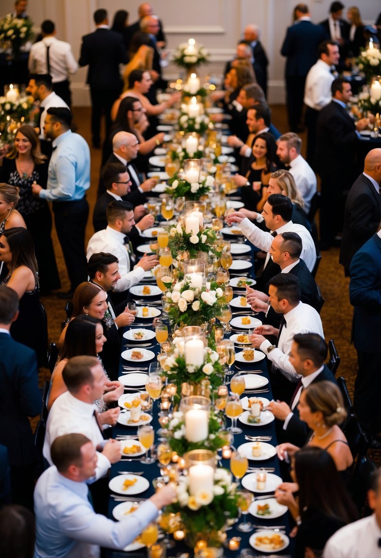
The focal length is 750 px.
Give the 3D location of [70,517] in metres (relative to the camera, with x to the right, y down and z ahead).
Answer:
(-0.50, 1.00, 3.12)

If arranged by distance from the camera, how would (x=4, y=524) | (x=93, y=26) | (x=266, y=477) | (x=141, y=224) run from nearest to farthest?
(x=4, y=524)
(x=266, y=477)
(x=141, y=224)
(x=93, y=26)

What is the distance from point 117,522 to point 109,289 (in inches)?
88.3

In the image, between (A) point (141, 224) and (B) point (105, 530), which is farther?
(A) point (141, 224)

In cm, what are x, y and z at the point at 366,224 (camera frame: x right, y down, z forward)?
(143, -44, 611)

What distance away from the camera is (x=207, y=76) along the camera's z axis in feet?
37.0

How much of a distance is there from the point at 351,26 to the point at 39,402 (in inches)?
457

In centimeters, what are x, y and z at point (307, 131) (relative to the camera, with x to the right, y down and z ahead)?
(191, -242, 1226)

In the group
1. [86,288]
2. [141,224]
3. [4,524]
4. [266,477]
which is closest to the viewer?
[4,524]

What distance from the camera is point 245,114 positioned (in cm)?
940

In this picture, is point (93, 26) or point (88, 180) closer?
point (88, 180)

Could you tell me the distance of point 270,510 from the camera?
130 inches

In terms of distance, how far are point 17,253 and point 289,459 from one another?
2485 millimetres

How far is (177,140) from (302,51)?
201 inches

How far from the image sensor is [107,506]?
3787 millimetres

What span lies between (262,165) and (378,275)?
8.69 feet

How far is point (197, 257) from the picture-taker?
5.24 m

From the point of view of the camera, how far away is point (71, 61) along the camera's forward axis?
11500 millimetres

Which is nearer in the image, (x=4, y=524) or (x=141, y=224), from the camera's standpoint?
(x=4, y=524)

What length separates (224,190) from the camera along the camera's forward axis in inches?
283

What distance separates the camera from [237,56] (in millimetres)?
11188

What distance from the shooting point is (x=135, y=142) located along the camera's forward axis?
7039mm

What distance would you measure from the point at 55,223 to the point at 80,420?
3.93 metres
